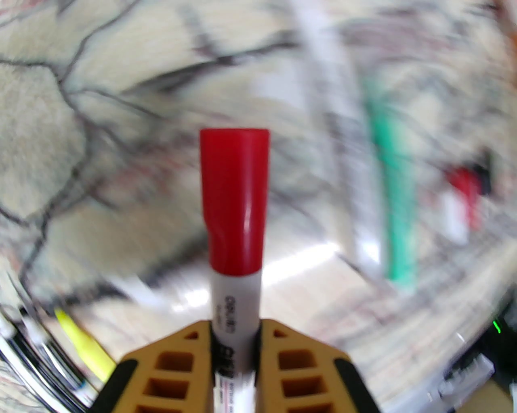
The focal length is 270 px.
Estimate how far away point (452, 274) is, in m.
0.149
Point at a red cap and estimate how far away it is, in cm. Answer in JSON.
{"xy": [234, 155], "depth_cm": 5.8}
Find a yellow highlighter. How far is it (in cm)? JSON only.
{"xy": [90, 351], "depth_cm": 11.2}
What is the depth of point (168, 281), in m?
0.119
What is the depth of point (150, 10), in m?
0.092
